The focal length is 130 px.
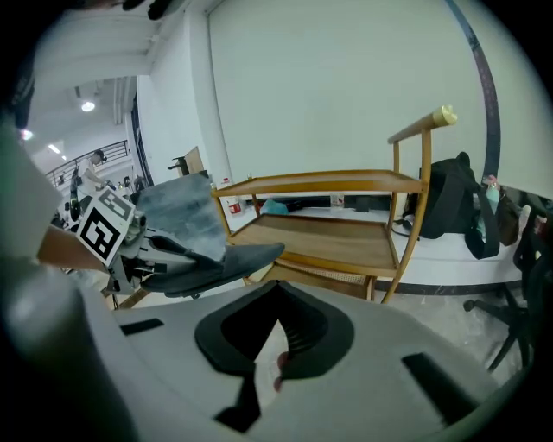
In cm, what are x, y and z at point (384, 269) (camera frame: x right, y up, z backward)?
(26.6, -13.1, -26.1)

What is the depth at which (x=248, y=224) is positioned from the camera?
2.220 ft

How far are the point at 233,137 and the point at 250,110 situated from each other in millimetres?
225

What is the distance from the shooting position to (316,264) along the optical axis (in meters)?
0.353

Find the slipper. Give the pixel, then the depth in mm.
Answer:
(226, 260), 231 mm

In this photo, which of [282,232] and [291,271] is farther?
[291,271]

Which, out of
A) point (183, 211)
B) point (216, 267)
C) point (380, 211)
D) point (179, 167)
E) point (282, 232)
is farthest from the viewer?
point (179, 167)

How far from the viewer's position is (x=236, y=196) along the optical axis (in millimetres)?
961

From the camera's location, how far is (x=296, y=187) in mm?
304

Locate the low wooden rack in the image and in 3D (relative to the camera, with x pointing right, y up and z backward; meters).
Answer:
[346,243], at (0.229, -0.087, -0.411)

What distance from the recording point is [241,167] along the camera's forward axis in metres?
0.907

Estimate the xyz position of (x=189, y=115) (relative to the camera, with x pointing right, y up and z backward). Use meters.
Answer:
(-0.676, 0.779, -0.719)

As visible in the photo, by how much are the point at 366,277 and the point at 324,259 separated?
48.2cm

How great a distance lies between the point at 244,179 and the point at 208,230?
46.4cm

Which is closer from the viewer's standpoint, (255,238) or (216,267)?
(216,267)

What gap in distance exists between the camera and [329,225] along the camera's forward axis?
20.31 inches

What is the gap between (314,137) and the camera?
0.624 metres

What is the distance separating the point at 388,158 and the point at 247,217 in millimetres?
971

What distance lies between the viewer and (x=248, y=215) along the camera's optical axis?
1.012 m
